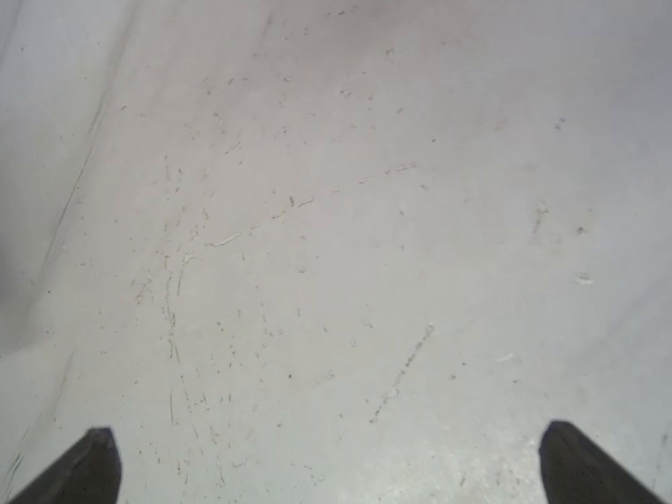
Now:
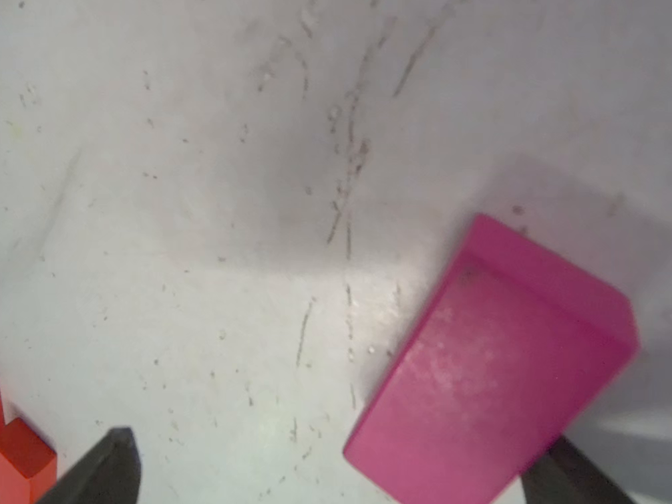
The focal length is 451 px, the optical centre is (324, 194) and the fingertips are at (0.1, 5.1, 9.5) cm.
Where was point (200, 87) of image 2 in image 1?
[120, 307]
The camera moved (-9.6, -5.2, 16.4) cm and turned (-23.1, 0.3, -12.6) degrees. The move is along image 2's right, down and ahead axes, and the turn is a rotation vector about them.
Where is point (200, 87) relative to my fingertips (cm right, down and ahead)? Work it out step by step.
Match in image 1: (120, 307)
Lens distortion: small
Without the rotation = (120, 307) rotated by (23.1, -0.3, 12.6) degrees = (117, 76)
Parallax in x = 117 - 200 = -83 px
Pixels from centre = 117 - 324 = -207 px
Depth = (focal length · move right - pixels from centre · move ahead) / parallax = (451 · (-9.6) - (-207) · 16.4) / (-83) = (-4329.6 - (-3394.8)) / (-83) = -934.8 / (-83) = 11.3 cm
Right of the camera ≈ -3.1 cm
Down from the camera ≈ -2.5 cm
From the fingertips = (right, down, depth) - fingertips = (-3.1, -2.5, 11.3) - (0.1, 5.1, 9.5) = (-3.2, -7.6, 1.8) cm
Between the fingers? no
